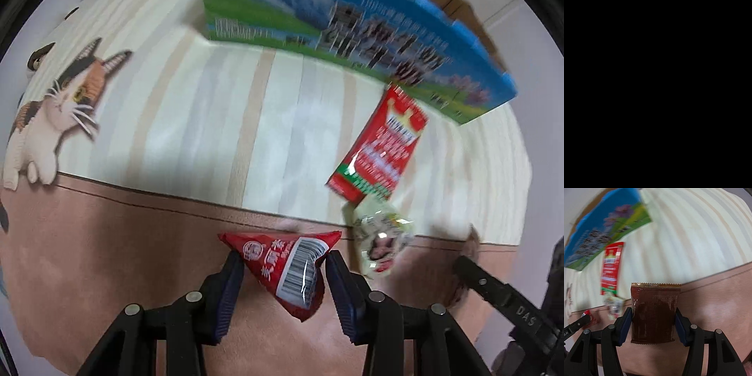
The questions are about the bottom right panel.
Which is the closer of the two, pixel (690, 277) or the pale packet at pixel (614, 305)?
=> Pixel (690, 277)
Can you tell how far pixel (590, 247) is from the camera in centimeters?
=> Around 16.3 centimeters
Less than 5 centimeters between the lens and pixel (724, 253)?
=> Nope
How far is the flat brown packet at pixel (654, 313) from me, looking through this camera in centimeters?
=> Around 10.1 centimeters
What's the distance from my viewpoint to pixel (629, 232) in centimeters?
=> Around 17.3 centimeters
